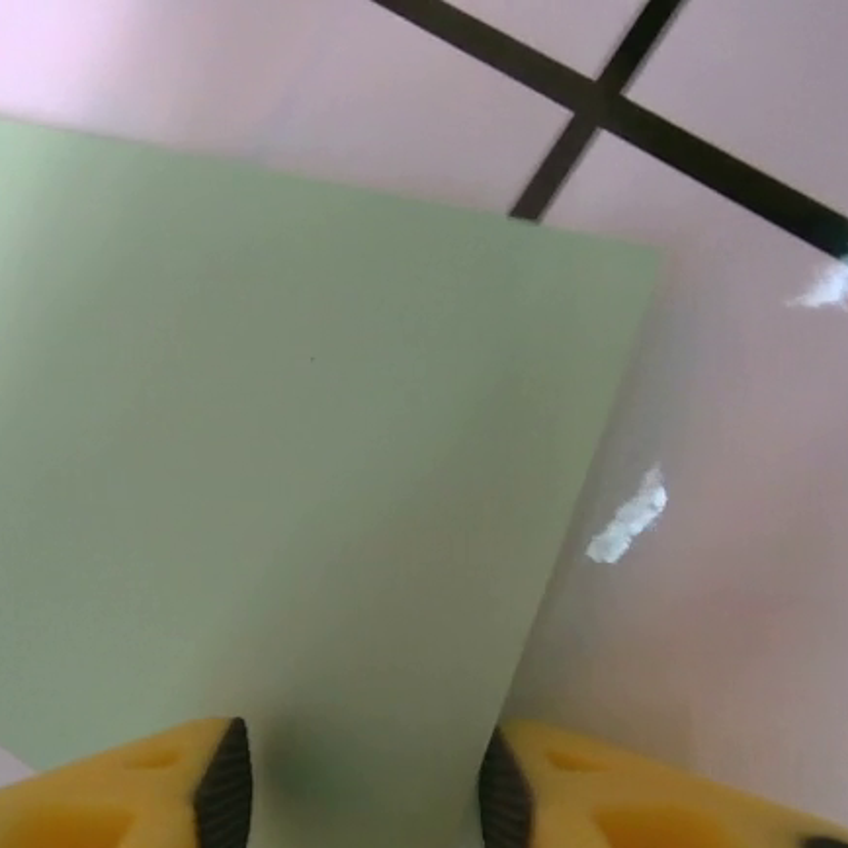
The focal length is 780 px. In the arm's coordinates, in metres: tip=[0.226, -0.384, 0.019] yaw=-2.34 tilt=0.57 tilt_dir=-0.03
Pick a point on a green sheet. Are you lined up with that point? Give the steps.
Green sheet: at (137, 440)
Where the gripper would land: (393, 728)
Error right in the picture ≈ -0.042 m
Error up in the picture ≈ 0.037 m
Picture right, in the arm's axes = (cos(yaw), sin(yaw)) = (cos(-2.34), sin(-2.34)) = (-0.696, -0.718)
Picture up, in the arm's axes = (-sin(yaw), cos(yaw)) = (0.718, -0.696)
Move = error right × picture right + error up × picture up = -0.042 × (-0.696, -0.718) + 0.037 × (0.718, -0.696) = (0.056, 0.004) m
New position = tip + move = (0.226, -0.384) + (0.056, 0.004) = (0.282, -0.380) m
Length of the move = √(0.056² + 0.004²) = 0.056 m
Lined up (within 0.02 m)? 0.056 ≥ 0.02, so no
